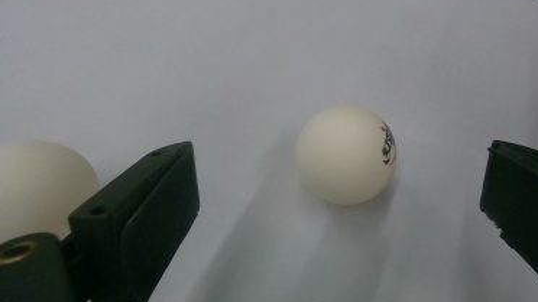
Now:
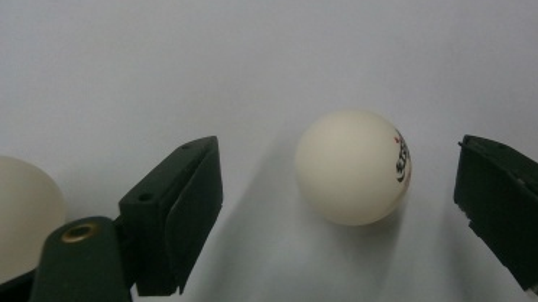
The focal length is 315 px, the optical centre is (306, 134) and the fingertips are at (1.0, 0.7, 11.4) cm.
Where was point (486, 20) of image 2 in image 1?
[470, 33]
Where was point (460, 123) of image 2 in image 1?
[447, 122]
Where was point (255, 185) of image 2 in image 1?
[262, 175]
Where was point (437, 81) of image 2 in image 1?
[426, 86]
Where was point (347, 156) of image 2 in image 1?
[341, 143]
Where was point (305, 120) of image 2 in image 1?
[305, 120]
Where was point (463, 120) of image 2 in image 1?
[449, 119]
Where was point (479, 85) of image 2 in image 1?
[464, 90]
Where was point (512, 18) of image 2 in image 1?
[494, 30]
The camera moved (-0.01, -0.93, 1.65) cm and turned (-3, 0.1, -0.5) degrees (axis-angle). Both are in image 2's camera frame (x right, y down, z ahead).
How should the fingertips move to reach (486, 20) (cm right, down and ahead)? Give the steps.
In image 1: (470, 33)
Lens distortion: small
Without the rotation = (470, 33) rotated by (3, -0.1, 0.5) degrees = (473, 16)
Disparity in x = 473 − 486 = -13 px
Pixels from centre = 473 − 306 = 167 px
Depth = (focal length × move right − pixels from centre × move ahead) / disparity = (315 × (-0.01) − 167 × 1.65) / (-13) = (-3.15 − 275.55) / (-13) = -278.7 / (-13) = 21.4 cm
Right of the camera ≈ 12.3 cm
Down from the camera ≈ -7.9 cm
Offset = (right, down, depth) − fingertips = (12.3, -7.9, 21.4) − (1.0, 0.7, 11.4) = (11.3, -8.6, 10.0) cm
Between the fingers? no
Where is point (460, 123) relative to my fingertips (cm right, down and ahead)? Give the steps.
In image 1: (447, 122)
Lens distortion: small
Without the rotation = (447, 122) rotated by (3, -0.1, 0.5) degrees = (447, 107)
Disparity in y = 107 − 123 = -16 px
Pixels from centre = 107 − 134 = -27 px
Depth = (focal length × move down − pixels from centre × move ahead) / disparity = (315 × (-0.93) − (-27) × 1.65) / (-16) = (-292.95 − (-44.55)) / (-16) = -248.4 / (-16) = 15.5 cm
Right of the camera = (x − centre x) × depth / focal length = (460 − 306) × 15.5 / 315 = 7.6 cm
Down from the camera = (y − centre y) × depth / focal length = (123 − 134) × 15.5 / 315 = -0.5 cm
Offset = (right, down, depth) − fingertips = (7.6, -0.5, 15.5) − (1.0, 0.7, 11.4) = (6.6, -1.2, 4.1) cm
Between the fingers? no
